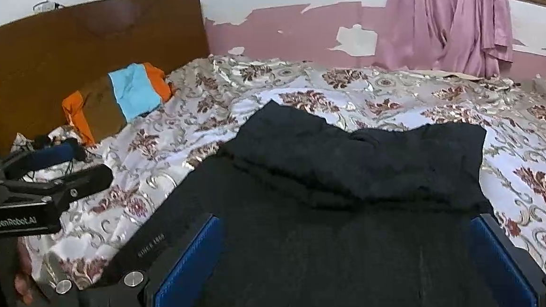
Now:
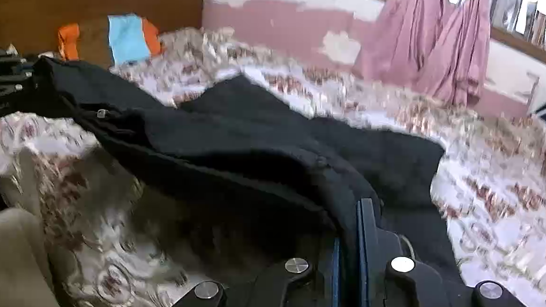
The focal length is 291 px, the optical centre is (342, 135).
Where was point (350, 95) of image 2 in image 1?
[378, 93]
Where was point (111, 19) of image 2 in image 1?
[112, 75]
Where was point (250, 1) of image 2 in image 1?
[253, 15]
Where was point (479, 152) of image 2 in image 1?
[525, 126]
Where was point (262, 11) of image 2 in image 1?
[267, 22]
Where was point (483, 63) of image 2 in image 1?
[508, 25]
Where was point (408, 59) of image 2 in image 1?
[430, 37]
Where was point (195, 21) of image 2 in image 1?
[201, 51]
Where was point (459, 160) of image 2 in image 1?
[508, 148]
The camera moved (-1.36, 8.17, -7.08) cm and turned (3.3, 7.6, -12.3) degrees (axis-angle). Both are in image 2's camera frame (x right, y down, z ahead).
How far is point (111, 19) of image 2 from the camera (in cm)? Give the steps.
Match in image 1: (112, 75)
Lens distortion: too large to triangulate
Estimated depth ≈ 85.7 cm
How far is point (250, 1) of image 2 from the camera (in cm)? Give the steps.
Match in image 1: (253, 15)
Lens distortion: too large to triangulate
Estimated depth ≈ 158.8 cm
